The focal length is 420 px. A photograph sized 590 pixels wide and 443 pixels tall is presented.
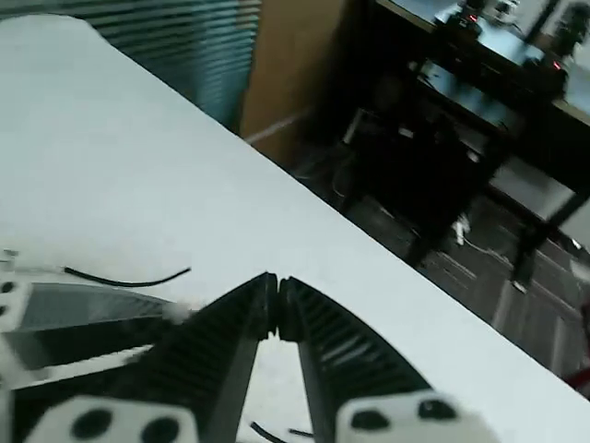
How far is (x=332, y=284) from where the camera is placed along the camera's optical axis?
0.49m

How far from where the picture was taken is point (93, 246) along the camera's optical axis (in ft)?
1.46

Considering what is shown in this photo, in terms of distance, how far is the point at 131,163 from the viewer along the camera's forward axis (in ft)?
1.77

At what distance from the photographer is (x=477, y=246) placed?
187.6cm

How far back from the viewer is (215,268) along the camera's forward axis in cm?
46.1

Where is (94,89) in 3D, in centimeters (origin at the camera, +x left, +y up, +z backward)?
(29.1, 18.7, -62.5)

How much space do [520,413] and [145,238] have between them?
45.0cm

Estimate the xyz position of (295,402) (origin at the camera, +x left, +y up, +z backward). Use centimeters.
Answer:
(-0.5, -17.1, -38.6)

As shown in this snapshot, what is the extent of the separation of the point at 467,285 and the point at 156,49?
1.42m

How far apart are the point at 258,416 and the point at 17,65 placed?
0.59 metres

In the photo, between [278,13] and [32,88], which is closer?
[32,88]

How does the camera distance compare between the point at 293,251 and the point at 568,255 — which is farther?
the point at 568,255

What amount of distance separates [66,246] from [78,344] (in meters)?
0.31

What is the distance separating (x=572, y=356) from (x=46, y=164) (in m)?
1.84

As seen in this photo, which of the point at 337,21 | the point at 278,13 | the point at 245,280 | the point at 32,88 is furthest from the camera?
the point at 337,21

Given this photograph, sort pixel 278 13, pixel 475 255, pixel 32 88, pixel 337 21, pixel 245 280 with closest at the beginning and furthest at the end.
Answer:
pixel 245 280, pixel 32 88, pixel 278 13, pixel 337 21, pixel 475 255

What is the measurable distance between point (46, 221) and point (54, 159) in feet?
0.33

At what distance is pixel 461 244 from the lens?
1847 millimetres

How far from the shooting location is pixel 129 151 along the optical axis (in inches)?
21.82

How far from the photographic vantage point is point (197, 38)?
3.346 feet

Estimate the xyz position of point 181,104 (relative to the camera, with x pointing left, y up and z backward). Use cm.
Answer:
(17.1, 17.5, -66.1)

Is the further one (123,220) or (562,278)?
(562,278)

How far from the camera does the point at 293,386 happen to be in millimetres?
395
